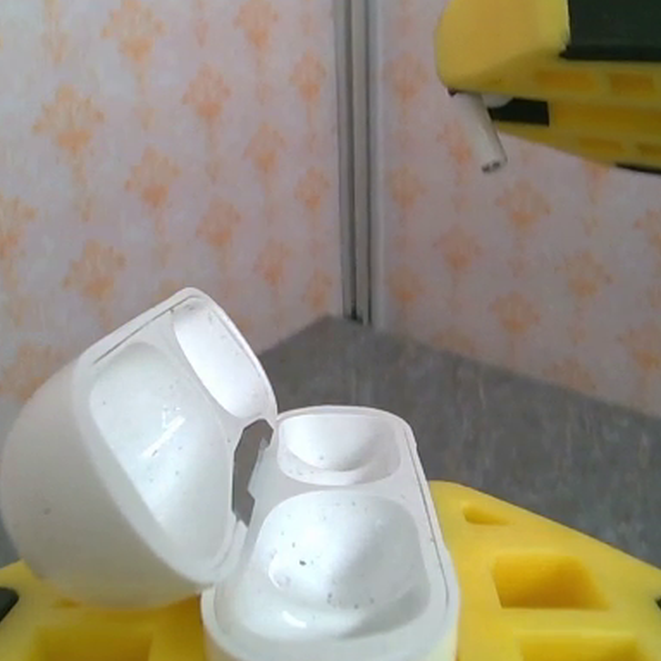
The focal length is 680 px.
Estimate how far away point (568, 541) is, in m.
0.071
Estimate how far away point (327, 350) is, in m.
0.751
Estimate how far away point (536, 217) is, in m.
0.694
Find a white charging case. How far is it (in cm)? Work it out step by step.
Position in the image: (324, 577)
Edge pixels: (43, 387), (454, 648)
Size in pixels = √((454 − 43)² + (648 − 387)²) = 487 px
Real size ≈ 4.2 cm
Depth = focal length × real size ÷ size in pixels = 680 × 4.2 ÷ 487 = 5.9 cm
